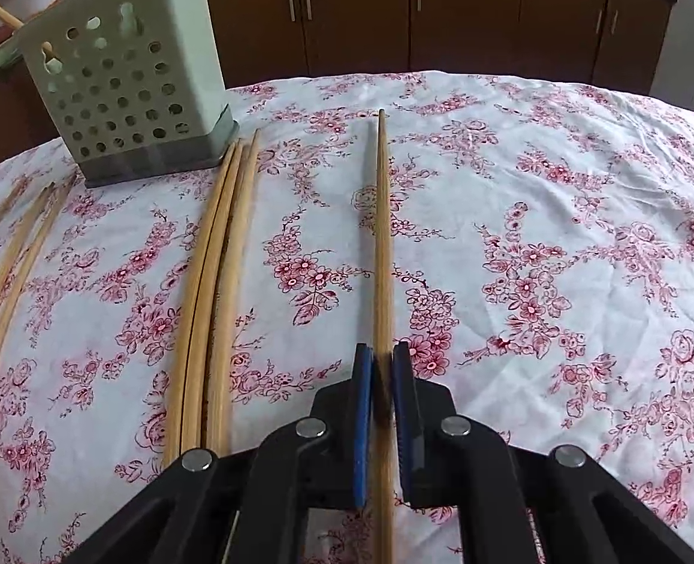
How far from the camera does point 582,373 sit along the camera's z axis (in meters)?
0.12

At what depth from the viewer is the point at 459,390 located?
0.406 ft

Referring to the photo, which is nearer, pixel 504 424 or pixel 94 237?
pixel 504 424

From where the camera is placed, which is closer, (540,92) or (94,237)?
(94,237)

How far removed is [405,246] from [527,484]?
123 mm

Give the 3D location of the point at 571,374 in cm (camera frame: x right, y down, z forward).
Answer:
(8.5, 3.7, 12.0)

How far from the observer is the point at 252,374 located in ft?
0.45

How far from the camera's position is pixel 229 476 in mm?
69

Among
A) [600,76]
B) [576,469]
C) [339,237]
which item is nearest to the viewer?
[576,469]

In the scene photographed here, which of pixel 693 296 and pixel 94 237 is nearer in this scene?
pixel 693 296

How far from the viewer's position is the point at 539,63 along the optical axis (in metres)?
1.14

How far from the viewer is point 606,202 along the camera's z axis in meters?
0.18

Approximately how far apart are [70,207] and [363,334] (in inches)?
9.81

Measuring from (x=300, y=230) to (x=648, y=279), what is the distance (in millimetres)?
181

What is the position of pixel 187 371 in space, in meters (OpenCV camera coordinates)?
(-0.064, 0.036, 0.135)

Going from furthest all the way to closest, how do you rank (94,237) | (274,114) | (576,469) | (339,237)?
(274,114) → (94,237) → (339,237) → (576,469)

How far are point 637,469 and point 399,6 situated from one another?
138.6 cm

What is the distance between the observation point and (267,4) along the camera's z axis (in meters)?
1.01

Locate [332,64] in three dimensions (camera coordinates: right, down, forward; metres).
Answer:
(-0.068, -0.804, 1.207)

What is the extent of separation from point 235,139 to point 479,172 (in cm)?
17.0

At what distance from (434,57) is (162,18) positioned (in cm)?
131.5

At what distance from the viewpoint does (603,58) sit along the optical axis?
1.05 m

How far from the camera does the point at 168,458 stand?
0.11 meters
